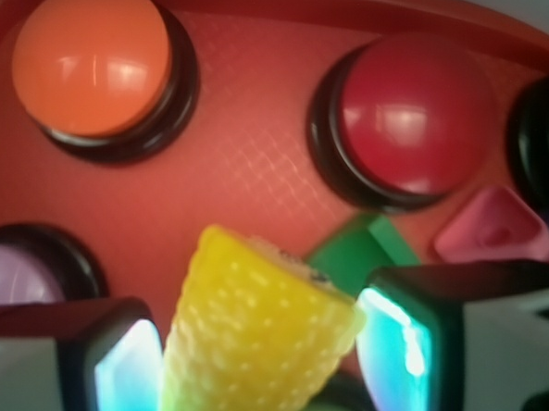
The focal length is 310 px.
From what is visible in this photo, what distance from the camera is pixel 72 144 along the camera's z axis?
0.13 metres

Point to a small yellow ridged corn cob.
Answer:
(255,333)

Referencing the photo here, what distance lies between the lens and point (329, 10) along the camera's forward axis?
0.15 meters

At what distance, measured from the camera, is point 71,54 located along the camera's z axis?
0.11 metres

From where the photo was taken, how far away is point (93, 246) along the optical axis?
0.15 m

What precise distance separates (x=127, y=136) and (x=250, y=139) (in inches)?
2.30

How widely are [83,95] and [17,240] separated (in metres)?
0.07

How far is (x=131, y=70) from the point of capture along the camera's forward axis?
0.12m

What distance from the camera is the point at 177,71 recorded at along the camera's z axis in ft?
0.43

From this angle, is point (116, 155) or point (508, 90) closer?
point (116, 155)

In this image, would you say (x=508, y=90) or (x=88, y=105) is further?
(x=508, y=90)

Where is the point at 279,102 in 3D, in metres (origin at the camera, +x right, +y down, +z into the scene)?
(0.002, -0.053, 0.157)

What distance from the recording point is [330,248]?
0.475 ft

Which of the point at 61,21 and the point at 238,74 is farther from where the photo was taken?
the point at 238,74

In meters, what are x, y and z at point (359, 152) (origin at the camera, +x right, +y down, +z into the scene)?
(0.035, -0.022, 0.128)

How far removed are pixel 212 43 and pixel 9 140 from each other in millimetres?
119

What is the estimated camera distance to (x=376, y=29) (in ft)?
0.52

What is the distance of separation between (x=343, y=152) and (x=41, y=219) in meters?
0.15
